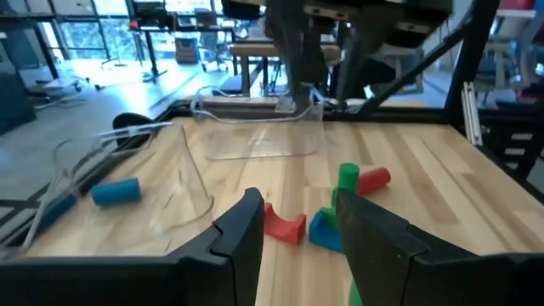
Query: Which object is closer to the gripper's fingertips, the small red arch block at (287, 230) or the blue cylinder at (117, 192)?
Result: small red arch block
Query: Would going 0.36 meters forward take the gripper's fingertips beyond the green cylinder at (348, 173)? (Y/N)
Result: Y
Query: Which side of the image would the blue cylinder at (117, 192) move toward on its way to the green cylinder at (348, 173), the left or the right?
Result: right
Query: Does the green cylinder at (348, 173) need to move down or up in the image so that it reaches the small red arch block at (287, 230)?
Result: down
